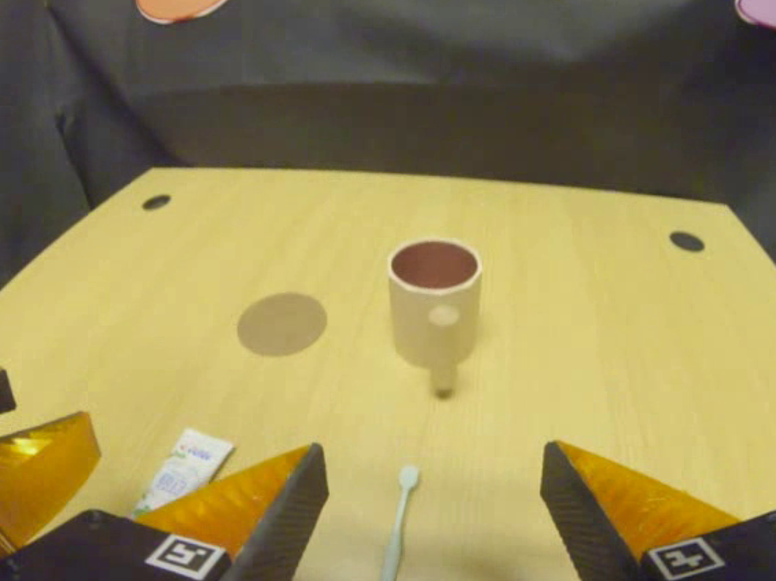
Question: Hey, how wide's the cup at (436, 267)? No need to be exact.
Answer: ~64 mm

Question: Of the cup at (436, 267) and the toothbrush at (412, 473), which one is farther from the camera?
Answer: The cup

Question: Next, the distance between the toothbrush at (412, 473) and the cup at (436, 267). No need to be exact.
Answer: ~186 mm

